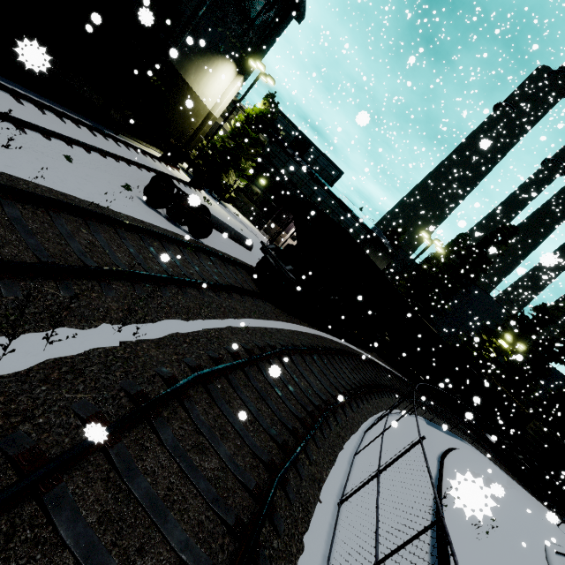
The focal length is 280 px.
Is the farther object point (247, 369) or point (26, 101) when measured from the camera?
point (26, 101)

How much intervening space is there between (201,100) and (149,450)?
2486 centimetres

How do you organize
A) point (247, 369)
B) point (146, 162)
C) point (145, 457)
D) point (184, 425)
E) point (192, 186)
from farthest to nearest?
point (192, 186)
point (146, 162)
point (247, 369)
point (184, 425)
point (145, 457)

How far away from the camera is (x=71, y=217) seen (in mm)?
6203

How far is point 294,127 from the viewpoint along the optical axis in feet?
97.5

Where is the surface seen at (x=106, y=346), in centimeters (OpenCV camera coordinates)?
(-275, 100, 441)

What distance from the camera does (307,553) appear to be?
418 cm

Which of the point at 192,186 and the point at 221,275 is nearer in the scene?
the point at 221,275

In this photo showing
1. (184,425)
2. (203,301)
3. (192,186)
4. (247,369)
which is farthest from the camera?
(192,186)

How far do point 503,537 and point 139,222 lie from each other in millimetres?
17122

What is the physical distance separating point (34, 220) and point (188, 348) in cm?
373

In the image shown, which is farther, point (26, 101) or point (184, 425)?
point (26, 101)

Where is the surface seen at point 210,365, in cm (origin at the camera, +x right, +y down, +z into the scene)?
(-147, 169, 578)

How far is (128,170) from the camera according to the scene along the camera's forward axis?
12.1m

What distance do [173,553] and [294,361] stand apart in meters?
6.21

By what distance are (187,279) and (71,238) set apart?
8.50 feet

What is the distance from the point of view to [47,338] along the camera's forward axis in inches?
142

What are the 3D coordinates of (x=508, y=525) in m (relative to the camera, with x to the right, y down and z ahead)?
(9.75, 10.47, 12.16)

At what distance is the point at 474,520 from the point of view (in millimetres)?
9672

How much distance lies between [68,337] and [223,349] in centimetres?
335

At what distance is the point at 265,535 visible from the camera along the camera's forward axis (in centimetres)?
380

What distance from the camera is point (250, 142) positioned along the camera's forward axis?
2345cm

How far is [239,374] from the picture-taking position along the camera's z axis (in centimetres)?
629
